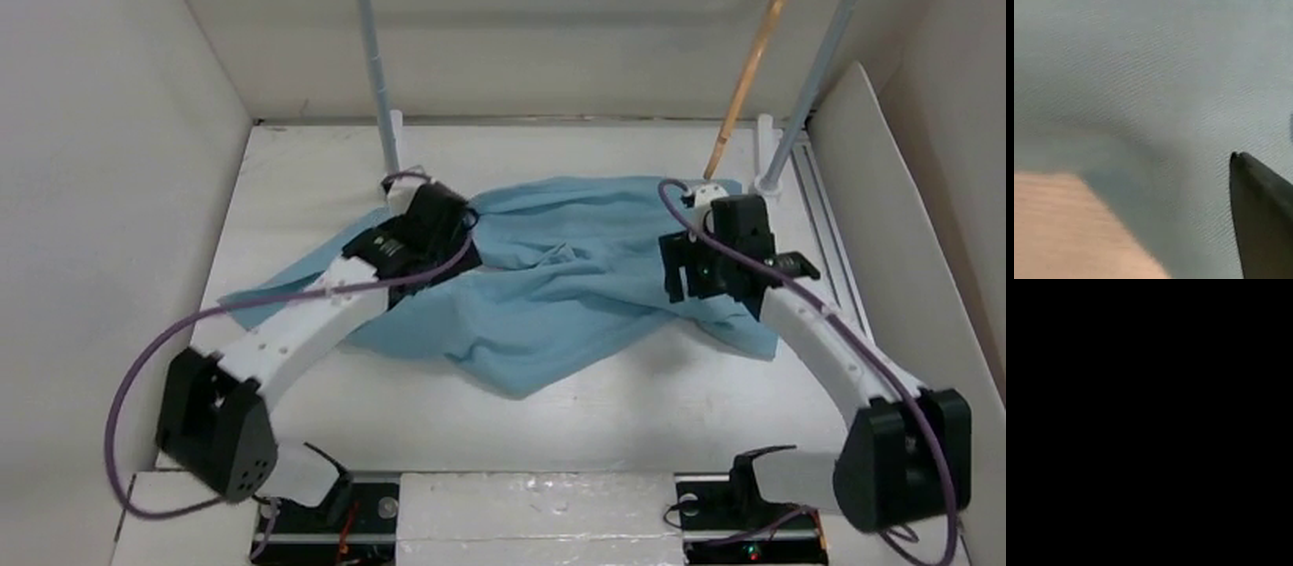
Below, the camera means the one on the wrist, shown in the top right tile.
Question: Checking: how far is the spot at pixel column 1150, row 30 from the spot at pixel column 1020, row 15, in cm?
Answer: The distance is about 5.6 cm.

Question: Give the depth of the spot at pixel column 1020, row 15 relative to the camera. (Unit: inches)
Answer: Roughly 8.6 in from the viewpoint.

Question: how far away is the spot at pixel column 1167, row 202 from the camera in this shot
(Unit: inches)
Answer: Somewhere near 9.7 in.

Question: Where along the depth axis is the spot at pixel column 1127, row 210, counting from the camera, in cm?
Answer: 24.8 cm.

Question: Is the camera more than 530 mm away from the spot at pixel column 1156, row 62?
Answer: no

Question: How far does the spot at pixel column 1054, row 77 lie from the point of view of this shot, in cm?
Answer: It's about 22.7 cm away.

